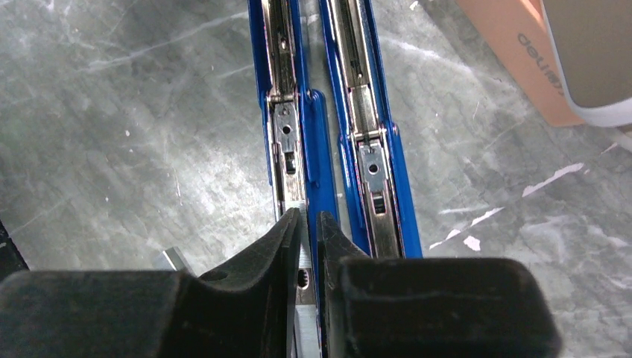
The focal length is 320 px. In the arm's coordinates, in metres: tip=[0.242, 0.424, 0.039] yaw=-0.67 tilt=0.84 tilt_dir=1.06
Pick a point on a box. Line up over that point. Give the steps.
Box: pixel (507, 20)
Going straight down, the gripper lands at: (321, 208)
Error right in the picture ~ 0.083 m
Error up in the picture ~ 0.084 m
Picture right, in the arm's axes = (cos(yaw), sin(yaw)) = (cos(-0.67), sin(-0.67)) = (0.784, -0.621)
Picture up, in the arm's axes = (-sin(yaw), cos(yaw)) = (0.621, 0.784)
Move = error right * picture right + error up * picture up = 0.083 * (0.784, -0.621) + 0.084 * (0.621, 0.784) = (0.117, 0.014) m
New position = tip + move = (0.242, 0.424) + (0.117, 0.014) = (0.359, 0.438) m
Distance to move = sqrt(0.117**2 + 0.014**2) = 0.118 m
Already lined up (within 0.02 m)? 0.118 >= 0.02, so no
